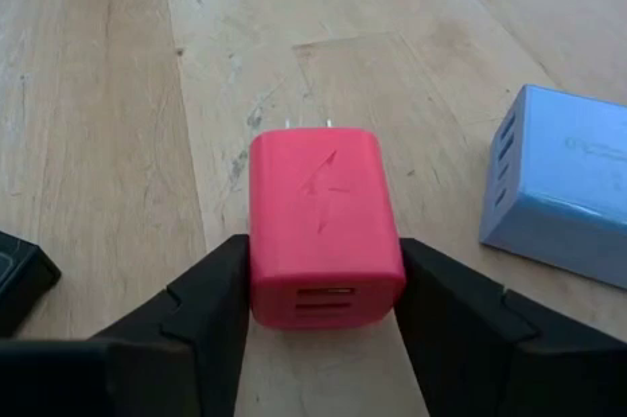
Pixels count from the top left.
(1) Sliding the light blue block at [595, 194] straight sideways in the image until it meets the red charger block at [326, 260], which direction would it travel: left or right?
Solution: left
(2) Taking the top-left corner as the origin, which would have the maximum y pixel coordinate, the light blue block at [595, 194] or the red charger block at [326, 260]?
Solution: the red charger block
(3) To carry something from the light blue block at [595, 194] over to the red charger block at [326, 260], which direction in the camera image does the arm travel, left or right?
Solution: left
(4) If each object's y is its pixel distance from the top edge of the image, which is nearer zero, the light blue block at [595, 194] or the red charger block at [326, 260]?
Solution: the light blue block
